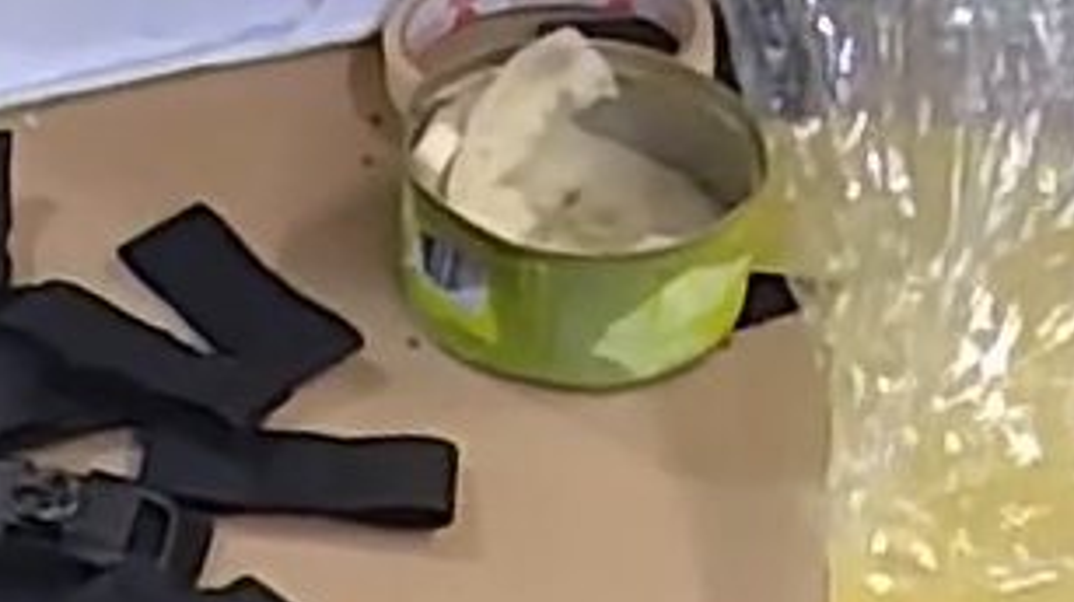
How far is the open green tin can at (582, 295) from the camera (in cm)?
50.0
